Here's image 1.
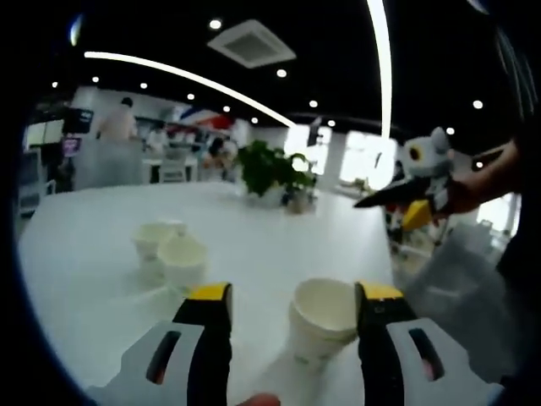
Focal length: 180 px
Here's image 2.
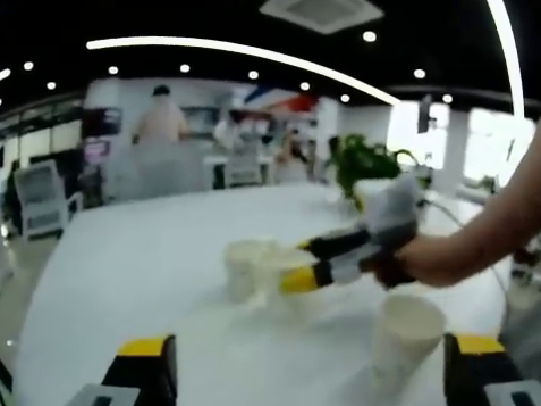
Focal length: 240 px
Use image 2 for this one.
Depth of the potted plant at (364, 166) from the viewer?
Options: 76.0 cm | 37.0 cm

76.0 cm

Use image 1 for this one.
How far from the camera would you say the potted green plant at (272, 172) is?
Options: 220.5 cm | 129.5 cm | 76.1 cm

76.1 cm

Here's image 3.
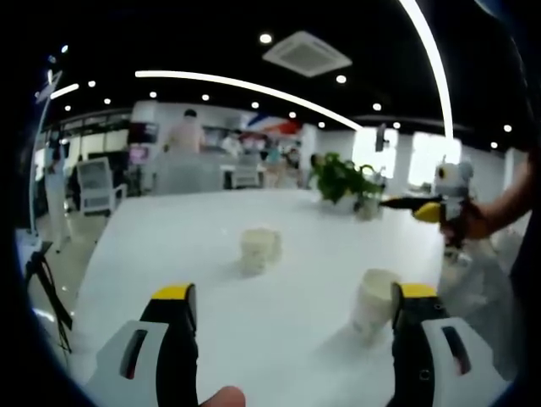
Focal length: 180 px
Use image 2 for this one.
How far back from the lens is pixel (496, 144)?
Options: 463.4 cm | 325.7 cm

325.7 cm

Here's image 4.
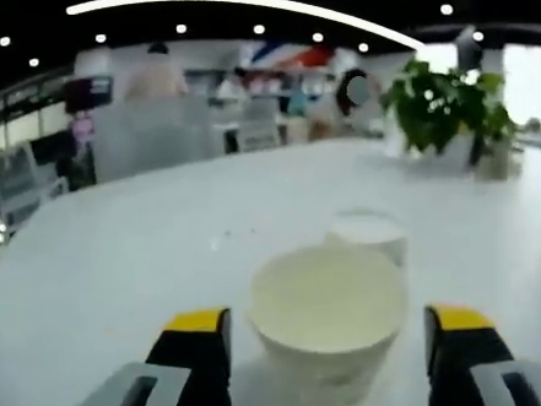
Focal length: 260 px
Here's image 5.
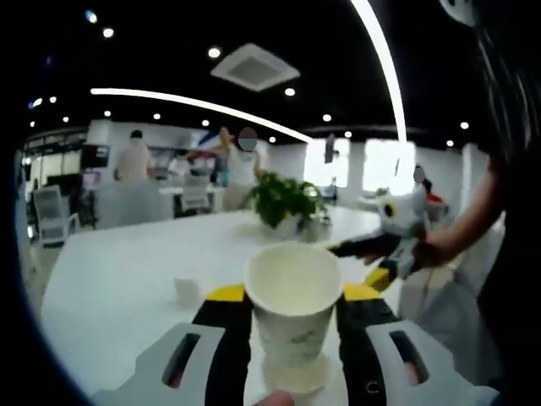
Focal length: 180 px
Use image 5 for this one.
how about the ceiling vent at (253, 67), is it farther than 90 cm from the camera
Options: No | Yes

Yes

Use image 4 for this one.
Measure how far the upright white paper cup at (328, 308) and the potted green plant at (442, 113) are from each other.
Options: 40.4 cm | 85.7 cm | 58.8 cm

58.8 cm

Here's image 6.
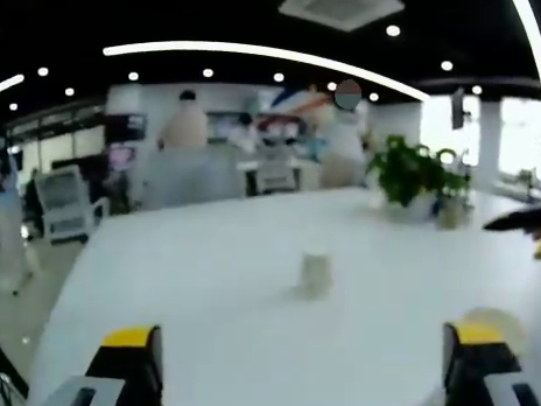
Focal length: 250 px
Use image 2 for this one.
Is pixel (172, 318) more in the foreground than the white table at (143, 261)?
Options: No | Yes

Yes

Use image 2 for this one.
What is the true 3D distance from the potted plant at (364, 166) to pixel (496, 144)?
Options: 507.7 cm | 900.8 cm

507.7 cm

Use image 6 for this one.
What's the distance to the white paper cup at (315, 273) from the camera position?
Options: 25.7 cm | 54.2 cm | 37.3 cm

37.3 cm

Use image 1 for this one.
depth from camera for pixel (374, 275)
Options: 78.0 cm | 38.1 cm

38.1 cm

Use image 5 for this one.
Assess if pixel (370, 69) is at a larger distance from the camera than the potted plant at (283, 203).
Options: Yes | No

Yes

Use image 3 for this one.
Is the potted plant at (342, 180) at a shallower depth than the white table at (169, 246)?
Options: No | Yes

No

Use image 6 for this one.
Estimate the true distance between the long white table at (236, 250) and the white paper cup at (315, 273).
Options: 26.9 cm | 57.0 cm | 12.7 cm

26.9 cm

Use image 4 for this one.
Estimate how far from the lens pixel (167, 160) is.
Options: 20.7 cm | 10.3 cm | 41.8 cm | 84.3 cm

84.3 cm

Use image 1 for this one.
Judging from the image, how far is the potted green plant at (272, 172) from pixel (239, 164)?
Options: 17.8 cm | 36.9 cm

17.8 cm

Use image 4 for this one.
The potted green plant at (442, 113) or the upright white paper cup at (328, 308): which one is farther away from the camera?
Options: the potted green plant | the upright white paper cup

the potted green plant

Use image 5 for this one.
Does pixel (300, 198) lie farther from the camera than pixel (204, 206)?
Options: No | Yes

No

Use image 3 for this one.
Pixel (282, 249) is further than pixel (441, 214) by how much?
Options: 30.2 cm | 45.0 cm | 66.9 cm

30.2 cm

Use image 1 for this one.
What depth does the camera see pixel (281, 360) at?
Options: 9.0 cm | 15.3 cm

15.3 cm

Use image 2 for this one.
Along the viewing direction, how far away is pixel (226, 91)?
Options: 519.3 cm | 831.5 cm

519.3 cm

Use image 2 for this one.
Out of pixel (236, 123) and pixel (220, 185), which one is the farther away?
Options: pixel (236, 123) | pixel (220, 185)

pixel (236, 123)

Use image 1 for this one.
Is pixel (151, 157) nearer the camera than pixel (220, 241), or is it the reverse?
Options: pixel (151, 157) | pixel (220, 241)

pixel (220, 241)

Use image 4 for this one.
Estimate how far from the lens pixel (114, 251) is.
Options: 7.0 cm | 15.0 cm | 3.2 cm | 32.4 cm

32.4 cm

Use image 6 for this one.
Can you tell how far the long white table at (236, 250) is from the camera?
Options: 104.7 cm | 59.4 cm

59.4 cm

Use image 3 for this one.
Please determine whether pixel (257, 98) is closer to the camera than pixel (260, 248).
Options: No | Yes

No

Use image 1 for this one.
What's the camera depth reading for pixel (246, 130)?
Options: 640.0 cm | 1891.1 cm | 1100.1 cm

640.0 cm

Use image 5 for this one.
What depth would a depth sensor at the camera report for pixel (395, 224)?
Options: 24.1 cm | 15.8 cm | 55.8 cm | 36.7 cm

24.1 cm

